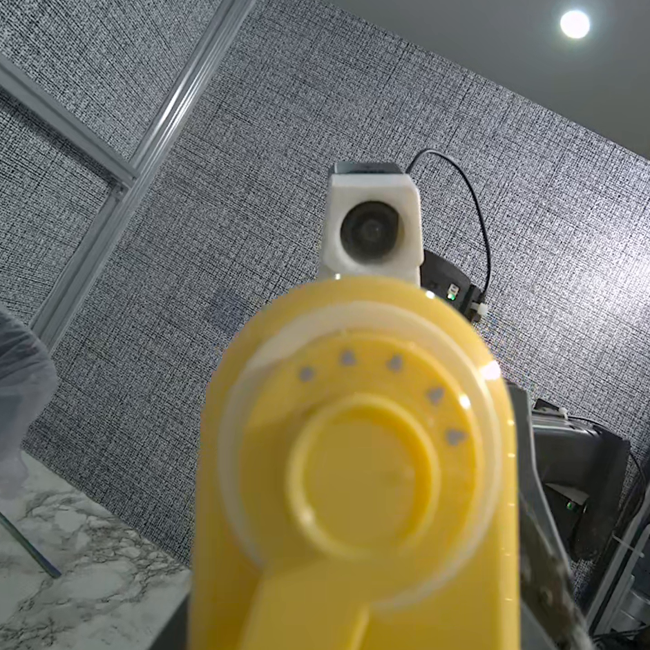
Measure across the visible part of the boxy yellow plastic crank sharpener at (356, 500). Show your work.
Physical size ~ 4.7 cm
Endpoints: (197, 500), (515, 500)
Size in the image = 515 - 197 = 318 px
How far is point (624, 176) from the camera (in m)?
0.768
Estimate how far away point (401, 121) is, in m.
0.815
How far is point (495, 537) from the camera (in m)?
0.067
